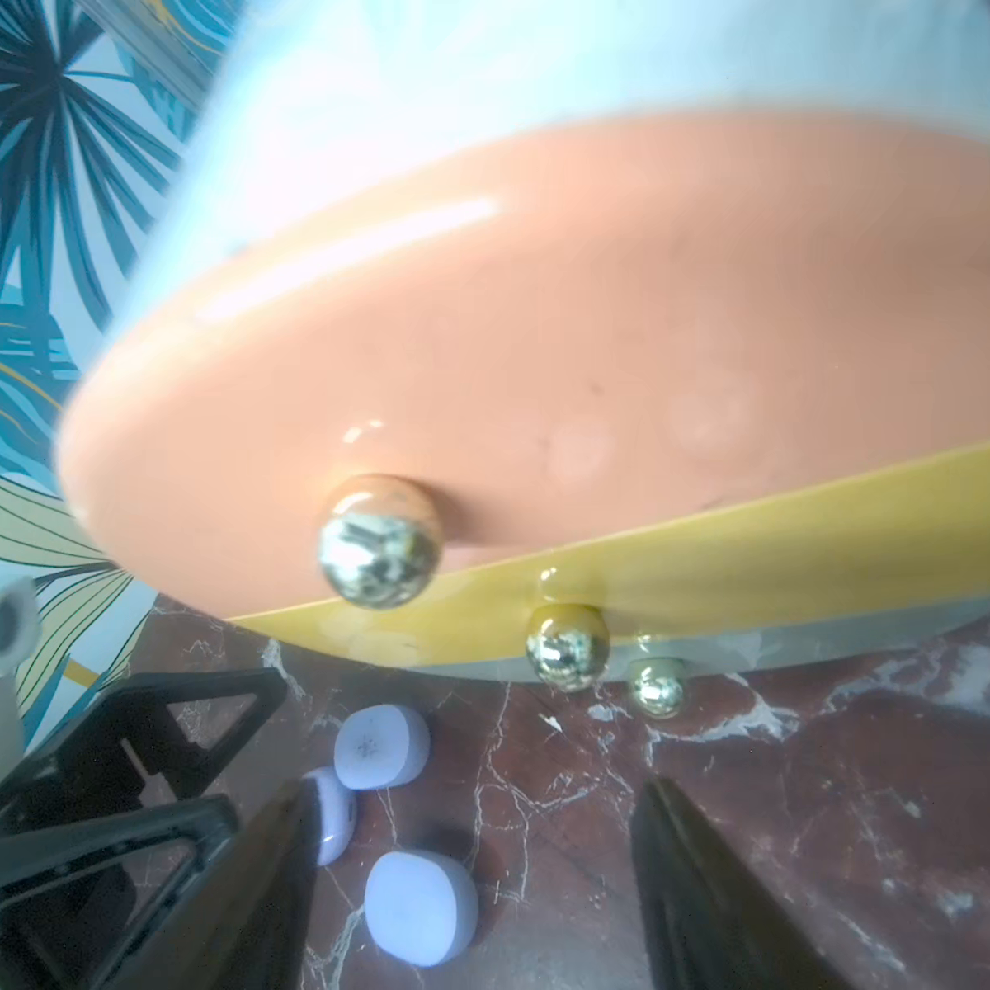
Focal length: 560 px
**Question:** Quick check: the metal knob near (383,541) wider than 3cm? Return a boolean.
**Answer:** False

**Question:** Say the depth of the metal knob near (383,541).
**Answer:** Approximately 74mm.

